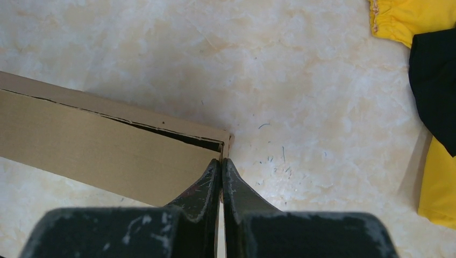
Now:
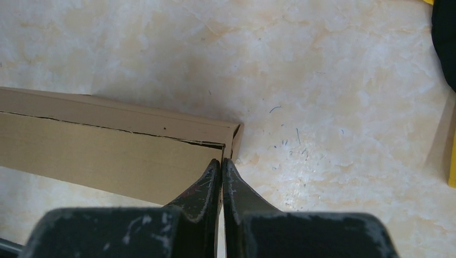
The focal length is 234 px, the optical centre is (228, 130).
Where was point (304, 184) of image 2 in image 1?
[285, 202]
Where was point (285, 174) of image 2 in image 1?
[267, 190]
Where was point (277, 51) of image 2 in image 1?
[271, 72]
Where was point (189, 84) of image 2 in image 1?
[182, 92]
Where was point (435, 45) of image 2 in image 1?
[411, 84]
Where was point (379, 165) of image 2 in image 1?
[357, 189]
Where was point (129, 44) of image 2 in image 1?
[128, 46]
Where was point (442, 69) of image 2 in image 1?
[416, 106]
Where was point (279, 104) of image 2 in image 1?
[268, 121]
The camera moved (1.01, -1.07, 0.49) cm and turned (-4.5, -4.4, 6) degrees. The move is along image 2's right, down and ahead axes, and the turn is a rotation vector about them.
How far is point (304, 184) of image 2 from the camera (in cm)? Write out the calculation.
Same point in image 1: (285, 202)
Lens distortion: small
With the camera's turn undone = (285, 202) rotated by (4.5, 4.4, -6) degrees = (309, 176)
Shift in y = 176 - 184 = -8 px, too small to triangulate
Depth by eye: about 36.5 cm
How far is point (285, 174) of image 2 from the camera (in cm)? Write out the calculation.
Same point in image 1: (267, 190)
Lens distortion: small
With the camera's turn undone = (267, 190) rotated by (4.5, 4.4, -6) degrees = (290, 166)
Shift in y = 166 - 174 = -8 px, too small to triangulate
Depth by eye: about 36.7 cm
